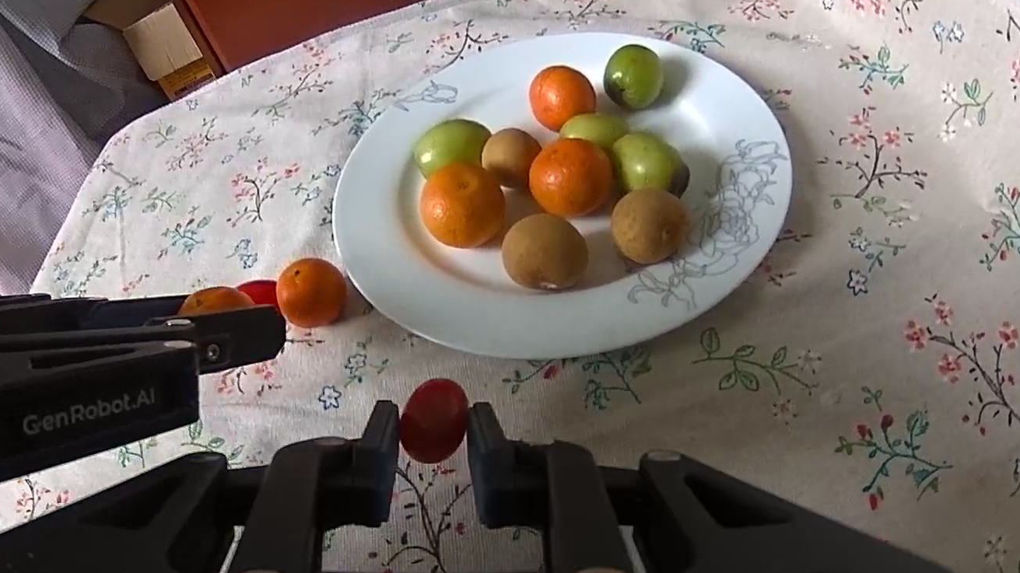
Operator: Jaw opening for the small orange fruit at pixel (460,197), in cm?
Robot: 3.4
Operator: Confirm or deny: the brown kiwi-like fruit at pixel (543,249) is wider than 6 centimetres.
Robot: Nope.
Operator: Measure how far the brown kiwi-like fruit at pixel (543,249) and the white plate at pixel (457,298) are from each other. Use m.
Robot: 0.039
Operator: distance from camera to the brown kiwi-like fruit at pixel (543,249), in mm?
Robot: 198
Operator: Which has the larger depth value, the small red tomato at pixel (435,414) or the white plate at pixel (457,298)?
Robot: white plate
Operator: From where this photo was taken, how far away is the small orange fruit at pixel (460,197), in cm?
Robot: 22.0
